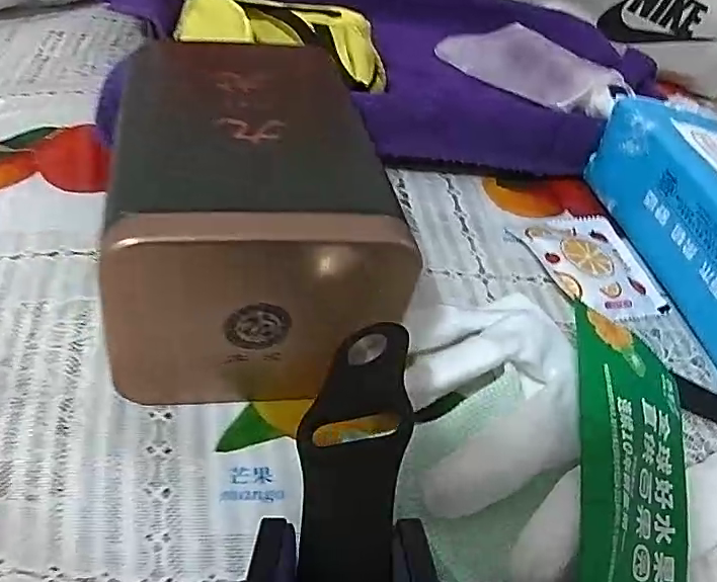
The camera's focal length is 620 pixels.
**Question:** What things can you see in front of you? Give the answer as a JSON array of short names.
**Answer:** ["brown and black box", "purple cloth", "yellow pouch", "Nike item", "blue package", "small sachet with orange slices", "white gloves with green label", "fruit-print tablecloth"]

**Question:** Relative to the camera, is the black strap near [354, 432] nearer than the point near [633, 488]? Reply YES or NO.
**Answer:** YES

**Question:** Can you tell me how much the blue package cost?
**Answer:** No, I can't tell its price from what I see.

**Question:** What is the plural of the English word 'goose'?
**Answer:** The plural of 'goose' is 'geese'.

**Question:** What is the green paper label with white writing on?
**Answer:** The white gloves

